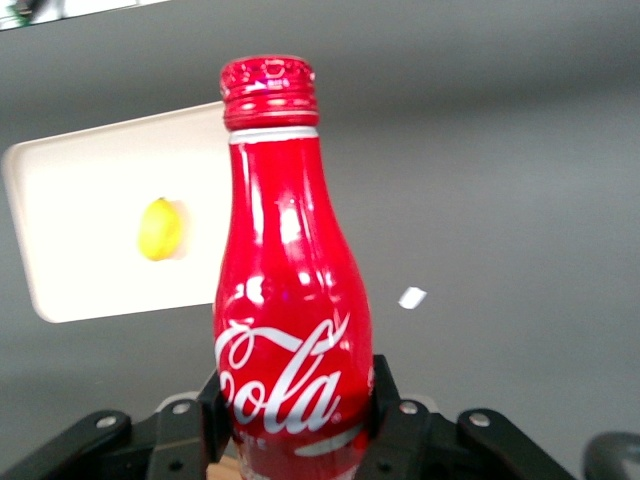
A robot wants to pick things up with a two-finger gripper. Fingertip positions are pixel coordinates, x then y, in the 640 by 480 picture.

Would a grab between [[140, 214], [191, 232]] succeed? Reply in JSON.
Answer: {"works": true}

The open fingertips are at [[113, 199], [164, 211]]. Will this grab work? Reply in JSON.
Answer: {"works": false, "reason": "finger_hits_object"}

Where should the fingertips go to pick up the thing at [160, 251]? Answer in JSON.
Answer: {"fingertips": [[137, 218], [191, 240]]}

